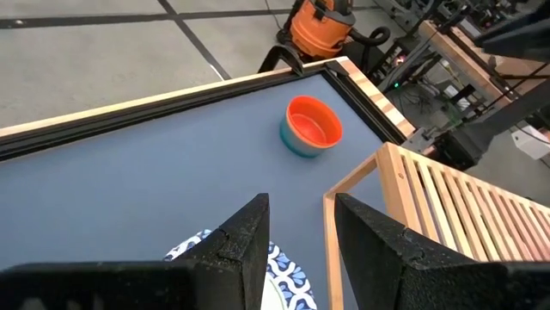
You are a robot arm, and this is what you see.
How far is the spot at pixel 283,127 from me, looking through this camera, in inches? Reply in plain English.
The distance from the camera to the spot at pixel 283,127 is 21.5 inches.

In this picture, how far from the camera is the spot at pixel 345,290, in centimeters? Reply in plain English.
The distance from the camera to the spot at pixel 345,290 is 41.9 centimeters.

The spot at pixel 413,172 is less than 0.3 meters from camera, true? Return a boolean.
False

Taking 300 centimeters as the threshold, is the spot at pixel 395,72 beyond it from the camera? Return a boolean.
False

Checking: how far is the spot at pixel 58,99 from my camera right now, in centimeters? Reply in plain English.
Seen from the camera, the spot at pixel 58,99 lies at a depth of 130.7 centimeters.

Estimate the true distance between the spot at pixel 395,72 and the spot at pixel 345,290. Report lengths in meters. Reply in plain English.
Straight-line distance, the spot at pixel 395,72 to the spot at pixel 345,290: 1.929 meters.

